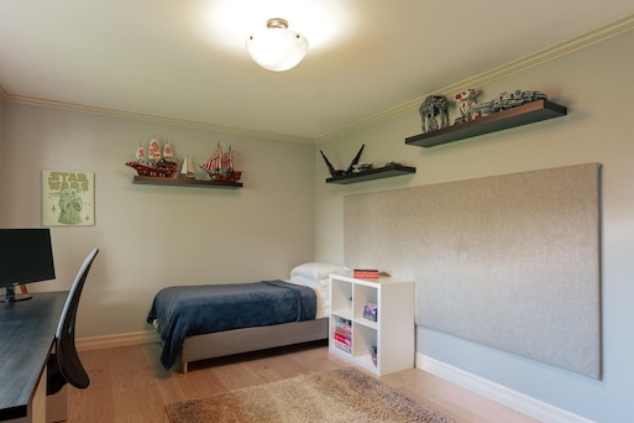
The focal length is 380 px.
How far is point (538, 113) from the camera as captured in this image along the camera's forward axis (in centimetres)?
237

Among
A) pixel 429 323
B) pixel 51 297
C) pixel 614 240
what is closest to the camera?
pixel 614 240

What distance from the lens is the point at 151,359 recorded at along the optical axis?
326cm

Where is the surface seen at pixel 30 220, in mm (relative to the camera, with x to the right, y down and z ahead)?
(-2581, 87, 3275)

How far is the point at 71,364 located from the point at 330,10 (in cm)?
214

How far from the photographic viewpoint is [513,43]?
7.93 ft

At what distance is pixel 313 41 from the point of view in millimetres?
2360

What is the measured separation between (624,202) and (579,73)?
0.82 metres

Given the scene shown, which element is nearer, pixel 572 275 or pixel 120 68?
pixel 572 275

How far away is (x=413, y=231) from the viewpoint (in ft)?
10.9

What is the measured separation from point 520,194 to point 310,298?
2.01m

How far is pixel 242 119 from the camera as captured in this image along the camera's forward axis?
12.9 feet

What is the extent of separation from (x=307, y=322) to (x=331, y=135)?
2.21 metres

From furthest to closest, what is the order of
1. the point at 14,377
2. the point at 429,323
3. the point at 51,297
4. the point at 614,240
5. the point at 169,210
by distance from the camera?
the point at 169,210, the point at 429,323, the point at 51,297, the point at 614,240, the point at 14,377

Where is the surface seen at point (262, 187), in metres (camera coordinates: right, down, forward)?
(-0.65, -0.28, 4.46)

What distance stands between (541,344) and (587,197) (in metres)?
0.94

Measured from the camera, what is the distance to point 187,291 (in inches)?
136

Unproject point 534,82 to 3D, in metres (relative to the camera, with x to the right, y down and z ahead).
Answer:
(1.43, -0.85, 2.58)

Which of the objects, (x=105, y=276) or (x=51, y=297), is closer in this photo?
(x=51, y=297)

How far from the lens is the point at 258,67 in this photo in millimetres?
2703

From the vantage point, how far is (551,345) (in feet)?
7.64

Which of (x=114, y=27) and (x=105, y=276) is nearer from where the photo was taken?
(x=114, y=27)

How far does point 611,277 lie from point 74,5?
324 centimetres
